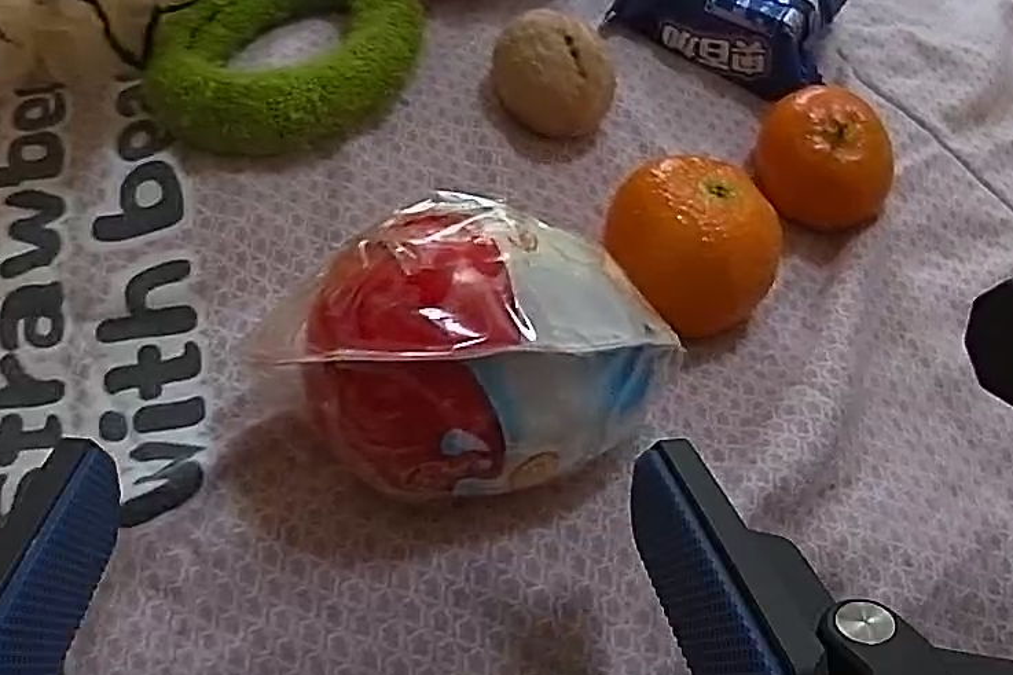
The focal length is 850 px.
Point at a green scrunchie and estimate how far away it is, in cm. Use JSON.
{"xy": [216, 107], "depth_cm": 19.6}
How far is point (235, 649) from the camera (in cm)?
13.1
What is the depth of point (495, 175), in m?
0.205
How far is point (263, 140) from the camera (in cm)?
19.8
